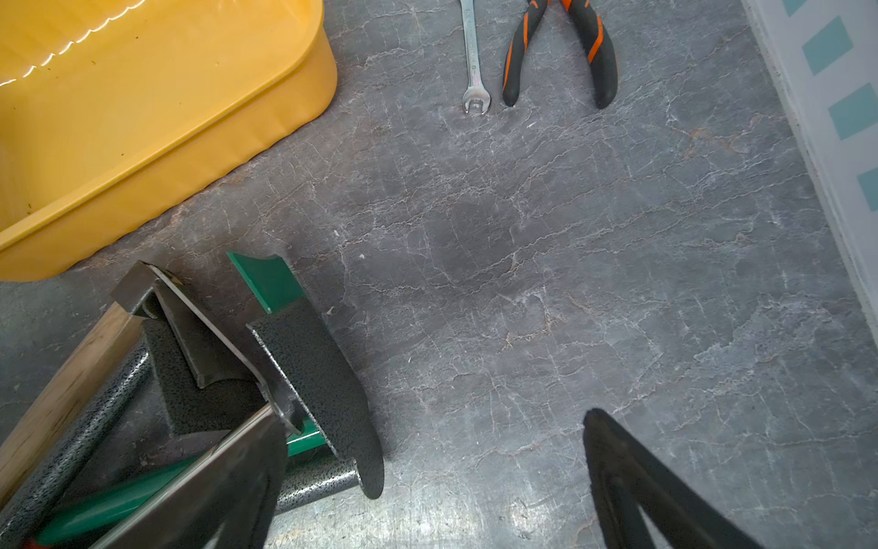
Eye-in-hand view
Straight-line range from the fingertips to the wrench: 26 centimetres.
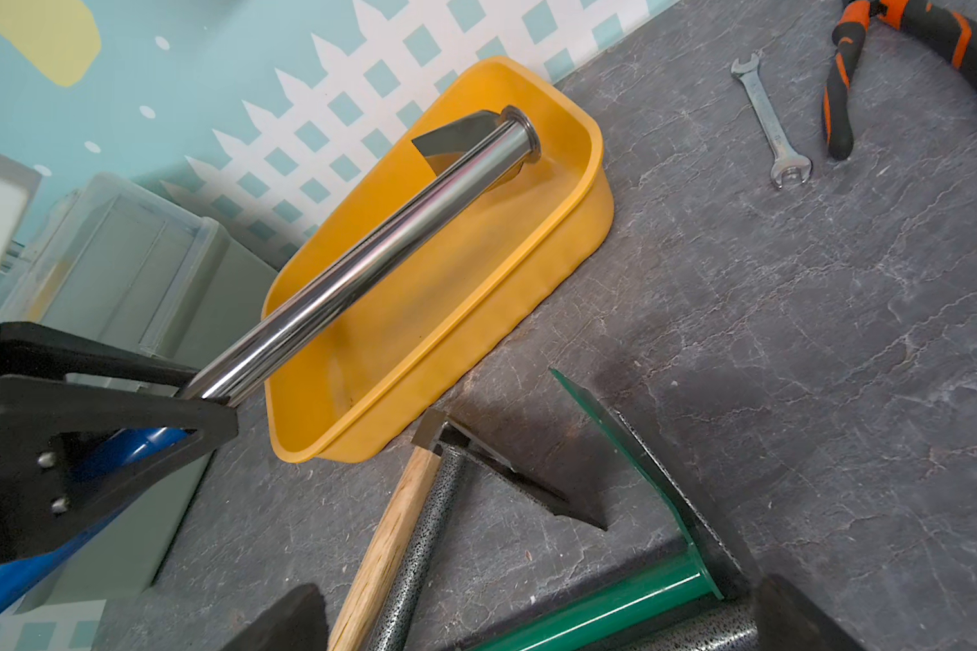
Straight-line range from the fingertips to the green handle at pixel (x=673, y=581): 15 centimetres.
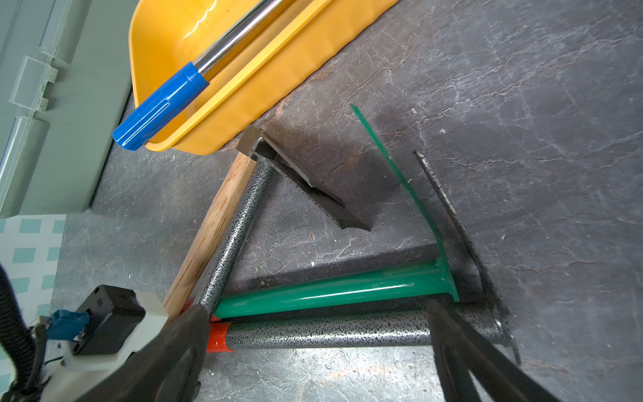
Straight-line range from the fingertips to the wooden handle: 18 centimetres.
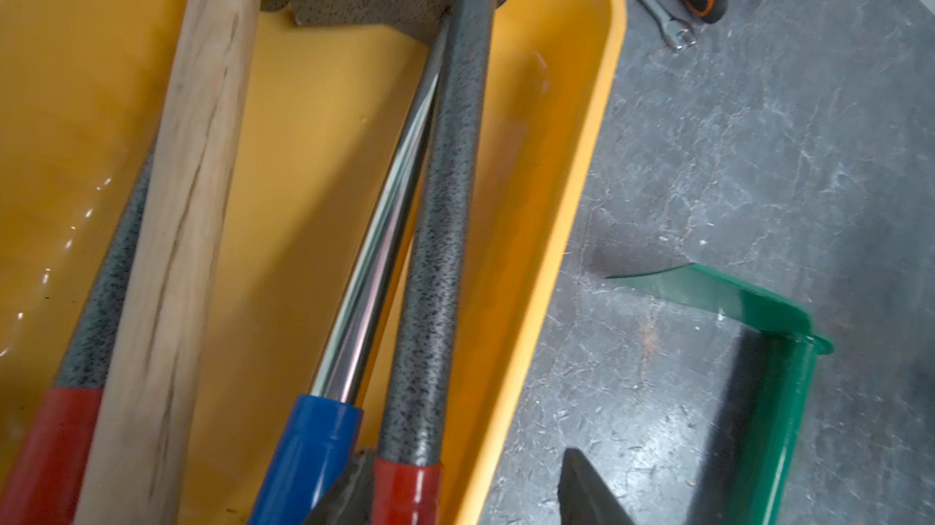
Straight-line range from the fingertips to the shallow yellow tray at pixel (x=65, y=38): 24 centimetres.
